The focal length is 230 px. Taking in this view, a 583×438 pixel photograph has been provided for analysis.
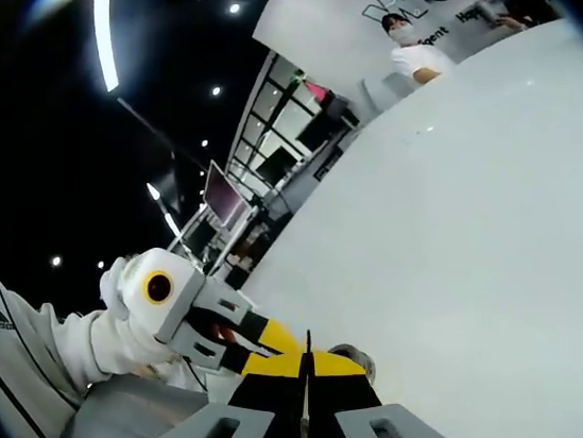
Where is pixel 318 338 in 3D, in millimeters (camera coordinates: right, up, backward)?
(25, -114, -193)

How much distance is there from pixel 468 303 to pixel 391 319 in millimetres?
61

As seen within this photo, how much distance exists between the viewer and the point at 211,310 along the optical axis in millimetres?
177

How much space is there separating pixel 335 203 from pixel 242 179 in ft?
15.653

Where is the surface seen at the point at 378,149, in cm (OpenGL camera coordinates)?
(21.5, 17.9, -51.8)

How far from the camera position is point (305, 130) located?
314.3cm

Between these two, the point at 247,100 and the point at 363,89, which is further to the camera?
the point at 247,100

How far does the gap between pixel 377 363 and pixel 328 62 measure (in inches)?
93.59

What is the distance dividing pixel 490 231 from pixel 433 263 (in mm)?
52

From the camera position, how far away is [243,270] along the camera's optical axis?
3.714 metres

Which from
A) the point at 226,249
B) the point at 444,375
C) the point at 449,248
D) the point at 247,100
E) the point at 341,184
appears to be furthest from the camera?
the point at 247,100

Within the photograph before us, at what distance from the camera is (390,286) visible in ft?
0.555

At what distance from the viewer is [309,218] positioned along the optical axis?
56.8 centimetres

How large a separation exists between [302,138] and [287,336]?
3.418 meters

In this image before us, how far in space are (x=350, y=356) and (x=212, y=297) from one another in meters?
0.128

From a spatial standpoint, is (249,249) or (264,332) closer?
(264,332)

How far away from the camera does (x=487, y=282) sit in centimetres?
9.3

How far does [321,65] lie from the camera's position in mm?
1883

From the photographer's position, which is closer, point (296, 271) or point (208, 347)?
point (208, 347)

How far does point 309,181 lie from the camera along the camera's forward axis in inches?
84.26

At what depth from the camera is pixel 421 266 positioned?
0.508ft

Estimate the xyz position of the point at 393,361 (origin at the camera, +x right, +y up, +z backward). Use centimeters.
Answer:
(6.5, -9.0, -11.1)

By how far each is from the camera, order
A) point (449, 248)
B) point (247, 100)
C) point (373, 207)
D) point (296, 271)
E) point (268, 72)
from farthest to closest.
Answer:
point (247, 100)
point (268, 72)
point (296, 271)
point (373, 207)
point (449, 248)
